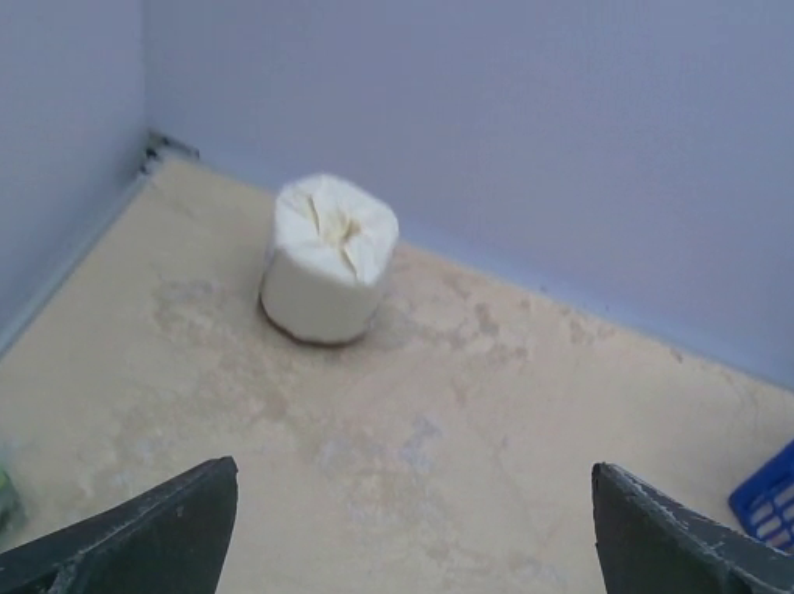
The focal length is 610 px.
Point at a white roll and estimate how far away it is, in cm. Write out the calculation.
Location: (333, 232)
Opposite edges: (316, 343), (343, 180)
Span in pixels = sqrt((343 - 316)^2 + (343 - 180)^2) = 165 px
Actual span ≈ 15.1 cm
Depth = focal length * actual span / span in pixels = 610 * 15.1 / 165 = 55.8 cm
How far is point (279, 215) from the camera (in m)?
0.51
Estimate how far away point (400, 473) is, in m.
0.54
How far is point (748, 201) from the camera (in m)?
0.67
